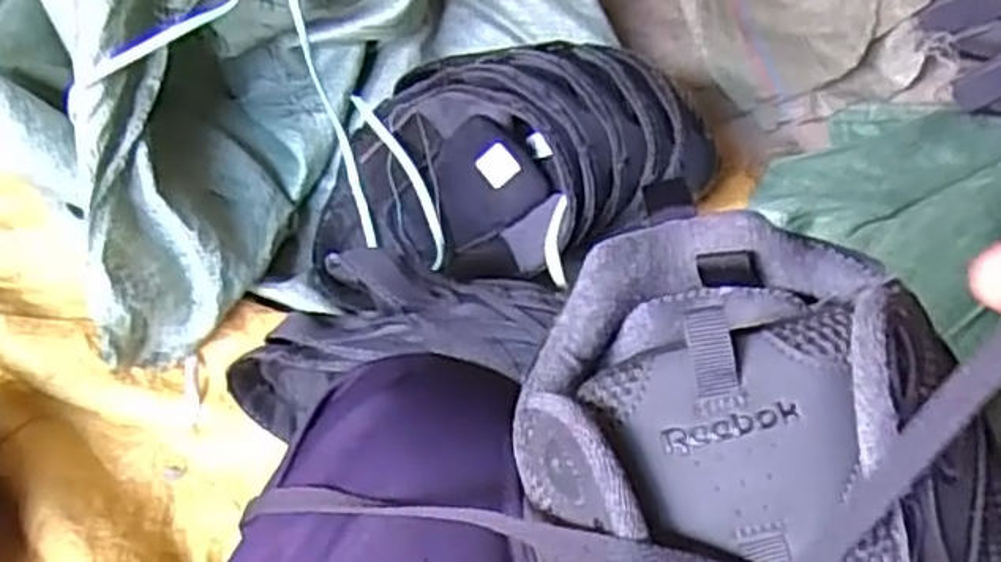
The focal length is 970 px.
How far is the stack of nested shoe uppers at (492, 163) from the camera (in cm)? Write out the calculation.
Edges: (349, 145), (715, 171)
Real size: about 29.0 cm
Size in the image = sqrt((715 - 349)^2 + (171 - 145)^2) = 367 px
Distance = focal length * real size / size in the image = 970 * 29.0 / 367 = 76.6 cm
